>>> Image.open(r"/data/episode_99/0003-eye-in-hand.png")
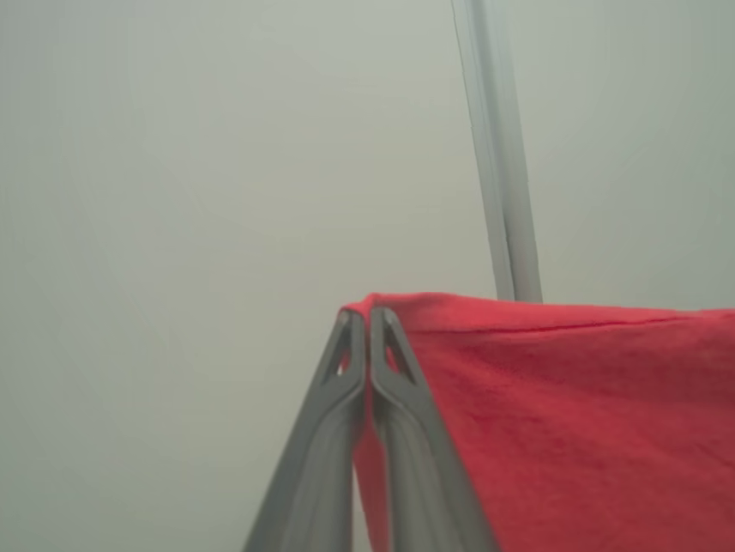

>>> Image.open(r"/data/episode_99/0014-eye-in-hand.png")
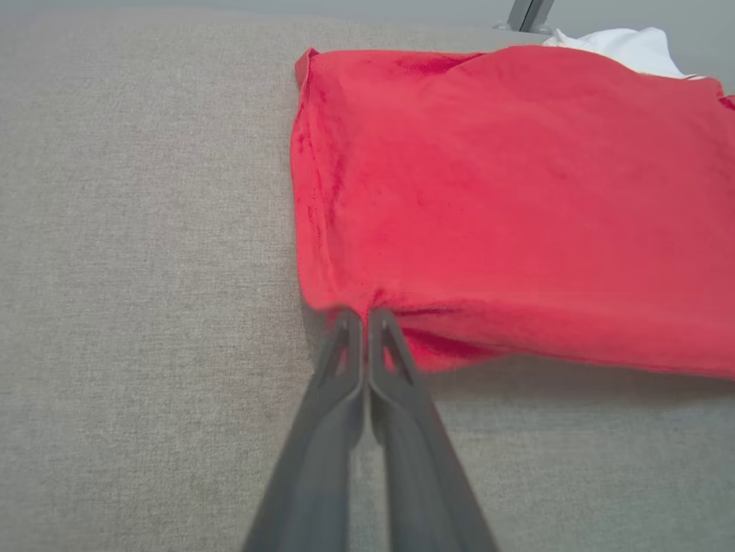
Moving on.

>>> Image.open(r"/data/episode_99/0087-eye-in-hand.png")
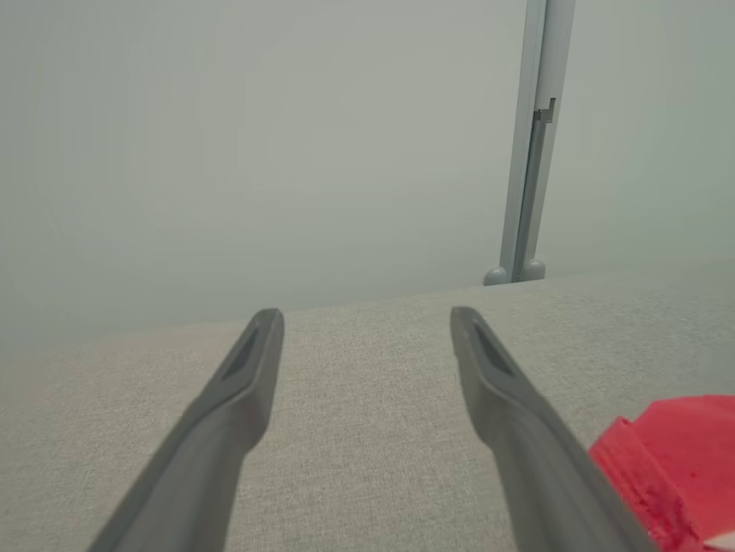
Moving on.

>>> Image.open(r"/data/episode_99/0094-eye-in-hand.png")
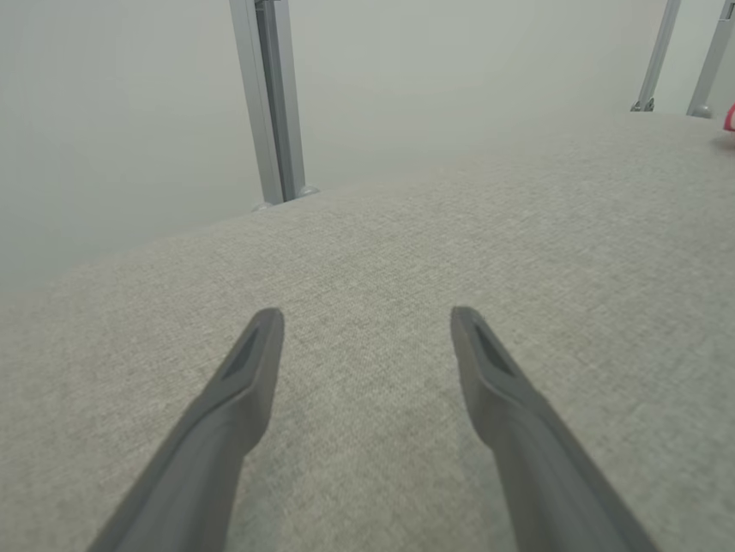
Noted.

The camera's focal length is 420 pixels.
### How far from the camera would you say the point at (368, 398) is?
0.123 m

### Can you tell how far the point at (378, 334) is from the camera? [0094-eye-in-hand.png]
0.147 m

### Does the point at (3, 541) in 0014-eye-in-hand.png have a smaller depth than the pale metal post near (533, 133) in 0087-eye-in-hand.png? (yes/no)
Yes

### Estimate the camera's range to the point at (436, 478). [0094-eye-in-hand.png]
0.102 m

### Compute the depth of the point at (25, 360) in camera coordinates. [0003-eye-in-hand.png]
0.414 m

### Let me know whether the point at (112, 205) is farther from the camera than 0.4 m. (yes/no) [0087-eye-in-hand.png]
Yes

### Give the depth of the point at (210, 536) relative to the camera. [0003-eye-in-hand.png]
0.479 m

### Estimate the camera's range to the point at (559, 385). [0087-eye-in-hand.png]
0.257 m

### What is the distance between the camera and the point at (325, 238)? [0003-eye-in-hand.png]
0.514 m

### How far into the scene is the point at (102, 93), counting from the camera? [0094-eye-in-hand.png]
0.411 m

